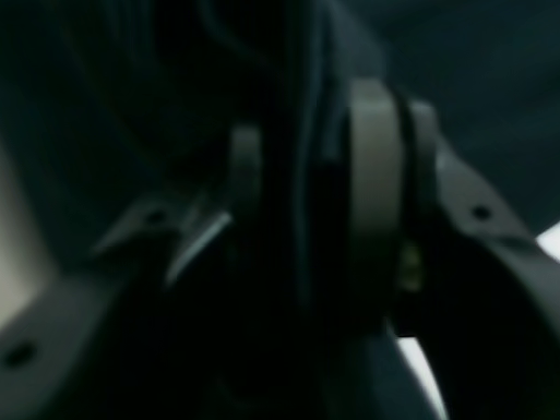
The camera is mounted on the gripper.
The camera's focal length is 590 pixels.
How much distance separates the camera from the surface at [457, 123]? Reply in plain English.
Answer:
Its depth is about 0.190m.
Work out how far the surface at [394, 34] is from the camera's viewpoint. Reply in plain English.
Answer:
Looks like 0.185m.
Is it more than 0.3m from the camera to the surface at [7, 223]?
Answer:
No.
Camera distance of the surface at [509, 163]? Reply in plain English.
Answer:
That's 0.193m.
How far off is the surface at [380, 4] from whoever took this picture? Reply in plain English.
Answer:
It's about 0.184m away.
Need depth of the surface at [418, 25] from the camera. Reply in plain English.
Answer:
The depth is 0.186m.
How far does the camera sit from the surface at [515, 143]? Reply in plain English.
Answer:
About 0.193m.
